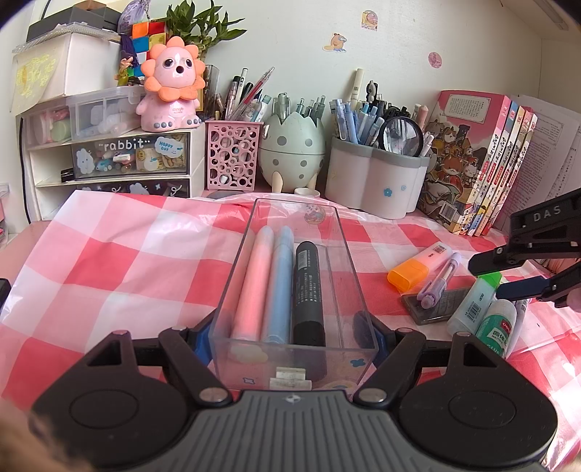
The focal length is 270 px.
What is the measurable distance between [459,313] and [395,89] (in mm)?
377

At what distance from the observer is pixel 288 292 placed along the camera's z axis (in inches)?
6.82

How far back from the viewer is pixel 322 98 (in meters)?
0.321

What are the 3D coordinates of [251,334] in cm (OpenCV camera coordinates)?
(-2.2, 4.4, 14.0)

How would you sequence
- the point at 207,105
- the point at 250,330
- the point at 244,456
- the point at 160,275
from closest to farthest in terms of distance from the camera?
1. the point at 244,456
2. the point at 250,330
3. the point at 160,275
4. the point at 207,105

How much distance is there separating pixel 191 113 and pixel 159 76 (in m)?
0.057

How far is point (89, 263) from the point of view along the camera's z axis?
176 millimetres

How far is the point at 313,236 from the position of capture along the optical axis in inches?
10.81

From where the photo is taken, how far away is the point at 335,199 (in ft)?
1.152

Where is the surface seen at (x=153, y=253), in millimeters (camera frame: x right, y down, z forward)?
(-117, 2, 206)

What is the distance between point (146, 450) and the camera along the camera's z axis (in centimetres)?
3.9

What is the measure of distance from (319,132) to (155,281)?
264 millimetres

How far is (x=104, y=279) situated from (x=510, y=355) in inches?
12.67

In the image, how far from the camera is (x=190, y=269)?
0.661ft

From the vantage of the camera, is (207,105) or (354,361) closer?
(354,361)

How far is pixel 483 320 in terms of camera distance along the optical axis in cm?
16.3

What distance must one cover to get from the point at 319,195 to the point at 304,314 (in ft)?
0.762

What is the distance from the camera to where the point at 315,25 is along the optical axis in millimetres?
303

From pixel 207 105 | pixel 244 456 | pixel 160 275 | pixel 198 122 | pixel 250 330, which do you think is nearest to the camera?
pixel 244 456

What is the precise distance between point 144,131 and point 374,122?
0.264 m

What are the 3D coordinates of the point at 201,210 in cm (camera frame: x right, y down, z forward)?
(-9.0, -4.0, 25.4)

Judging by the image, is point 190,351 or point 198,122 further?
point 198,122
